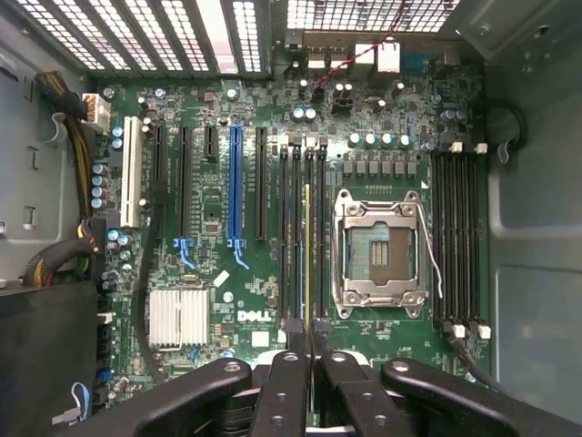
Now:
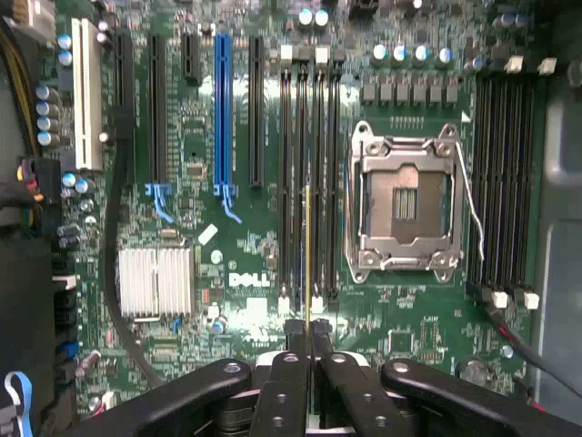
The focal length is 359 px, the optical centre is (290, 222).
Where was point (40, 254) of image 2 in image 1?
[89, 293]
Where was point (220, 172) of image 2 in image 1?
[232, 229]
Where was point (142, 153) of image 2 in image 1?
[171, 214]
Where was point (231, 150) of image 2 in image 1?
[241, 212]
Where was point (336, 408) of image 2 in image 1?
on the gripper
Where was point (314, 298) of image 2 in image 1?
hidden
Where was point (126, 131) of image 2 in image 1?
[160, 197]
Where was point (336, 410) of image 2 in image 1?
on the gripper
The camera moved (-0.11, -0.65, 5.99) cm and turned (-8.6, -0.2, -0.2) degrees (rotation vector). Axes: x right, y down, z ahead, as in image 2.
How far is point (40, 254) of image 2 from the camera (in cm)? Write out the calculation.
In image 1: (89, 293)
Lens distortion: small
Corrected for the turn = (89, 293) rotated by (8.6, 0.2, 0.2) degrees = (94, 237)
Disparity in x = 94 - 40 = 54 px
Pixels from centre = 94 - 290 = -196 px
Depth = (focal length · move right - pixels from centre · move ahead) / disparity = (359 · (-0.11) - (-196) · 5.99) / 54 = (-39.49 - (-1174.04)) / 54 = 1134.55 / 54 = 21.0 cm
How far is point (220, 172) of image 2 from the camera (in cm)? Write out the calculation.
In image 1: (232, 229)
Lens distortion: small
Corrected for the turn = (232, 229) rotated by (8.6, 0.2, 0.2) degrees = (233, 175)
Disparity in x = 233 - 220 = 13 px
Pixels from centre = 233 - 290 = -57 px
Depth = (focal length · move right - pixels from centre · move ahead) / disparity = (359 · (-0.11) - (-57) · 5.99) / 13 = (-39.49 - (-341.43)) / 13 = 301.94 / 13 = 23.2 cm
